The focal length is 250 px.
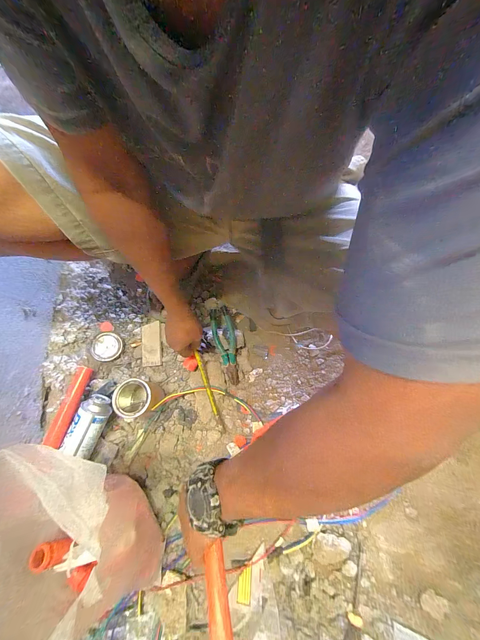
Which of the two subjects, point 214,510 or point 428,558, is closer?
point 214,510

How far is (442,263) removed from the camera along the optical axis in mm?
98

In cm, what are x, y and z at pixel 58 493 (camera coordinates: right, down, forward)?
(-24.6, 23.5, 33.5)

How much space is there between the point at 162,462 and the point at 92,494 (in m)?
0.281

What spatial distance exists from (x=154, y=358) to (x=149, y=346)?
0.035 meters

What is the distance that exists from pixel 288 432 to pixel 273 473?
3.5 cm

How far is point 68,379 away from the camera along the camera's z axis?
60.8cm

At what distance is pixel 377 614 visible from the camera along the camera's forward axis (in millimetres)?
501

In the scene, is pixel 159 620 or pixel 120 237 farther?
pixel 159 620

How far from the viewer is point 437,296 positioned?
10.2cm

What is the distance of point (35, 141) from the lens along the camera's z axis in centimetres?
31.0

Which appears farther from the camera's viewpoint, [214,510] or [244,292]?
[244,292]

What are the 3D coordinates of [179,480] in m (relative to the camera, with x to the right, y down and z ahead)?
(-0.144, 0.379, 0.588)

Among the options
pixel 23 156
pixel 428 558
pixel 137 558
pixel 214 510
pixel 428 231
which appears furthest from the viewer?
pixel 428 558

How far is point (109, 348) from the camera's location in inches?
25.98

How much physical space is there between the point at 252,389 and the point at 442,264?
0.578 meters

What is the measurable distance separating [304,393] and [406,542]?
1.145 feet

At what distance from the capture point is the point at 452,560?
484 millimetres

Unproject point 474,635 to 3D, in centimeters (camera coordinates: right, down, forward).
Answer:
(43.3, 58.4, 45.9)

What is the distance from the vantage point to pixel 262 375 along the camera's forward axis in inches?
25.53

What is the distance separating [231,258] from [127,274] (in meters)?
0.305

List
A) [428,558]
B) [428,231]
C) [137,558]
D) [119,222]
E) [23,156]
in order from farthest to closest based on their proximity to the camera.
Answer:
[428,558]
[137,558]
[119,222]
[23,156]
[428,231]

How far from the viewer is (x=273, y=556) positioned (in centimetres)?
52.5
